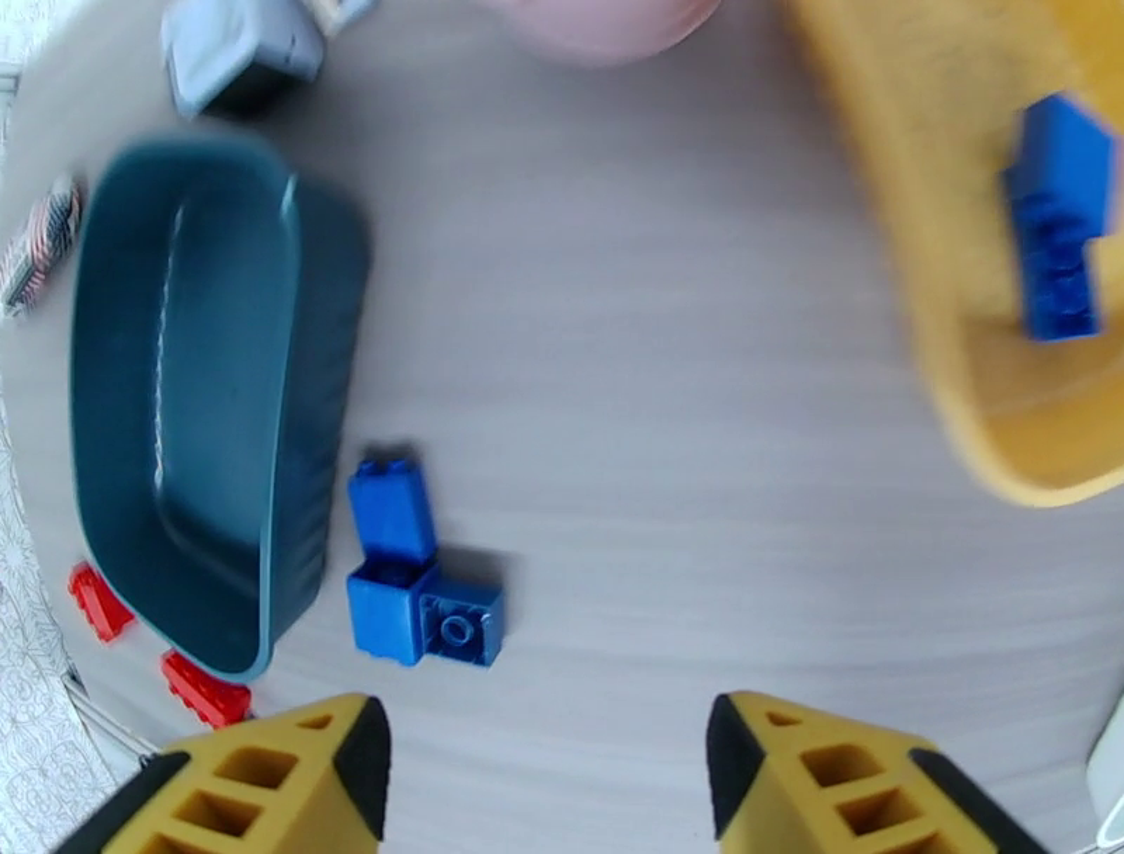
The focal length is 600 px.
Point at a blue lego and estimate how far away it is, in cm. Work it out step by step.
Position in the image: (462, 615)
Edges: (421, 615), (503, 629)
Apparent size = sqrt((503 - 421)^2 + (629 - 615)^2) = 83 px
Real size ≈ 3.5 cm
Distance from the camera = focal length * real size / apparent size = 600 * 3.5 / 83 = 25.3 cm
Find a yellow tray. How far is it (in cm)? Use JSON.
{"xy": [930, 82], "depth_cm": 15.3}
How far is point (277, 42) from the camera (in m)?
0.18
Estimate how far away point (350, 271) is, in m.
0.21
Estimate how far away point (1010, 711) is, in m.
0.20
